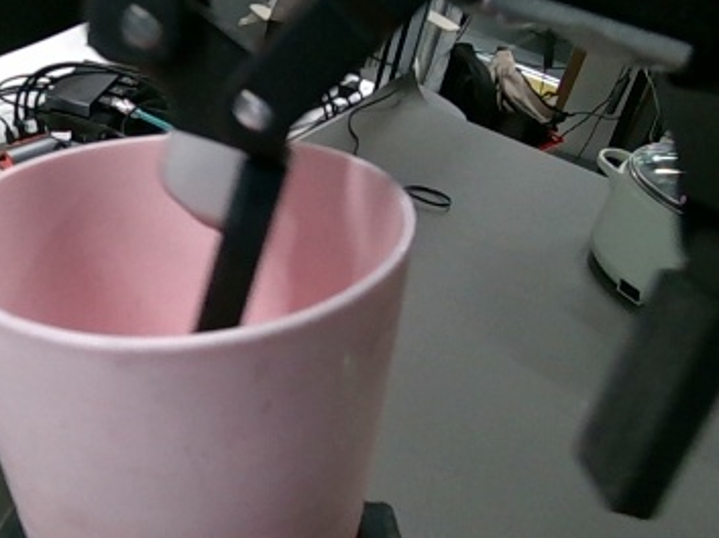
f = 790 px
> What is the distance between the camera and the point at x=168, y=524?
a) 0.101 m
b) 0.207 m
a
> Could you check if the point at x=216, y=33 is closer to the camera than 0.07 m?
a) Yes
b) No
b
> So which is further, the point at x=31, y=66 or the point at x=392, y=192?
a) the point at x=31, y=66
b) the point at x=392, y=192
a
